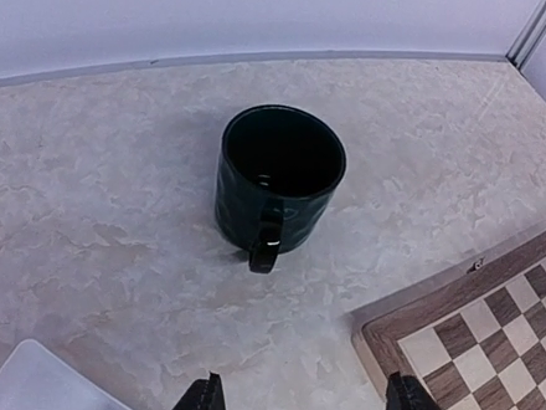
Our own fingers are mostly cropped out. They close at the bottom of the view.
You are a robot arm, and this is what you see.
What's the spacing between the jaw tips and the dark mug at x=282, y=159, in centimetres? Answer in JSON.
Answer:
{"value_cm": 27.1}
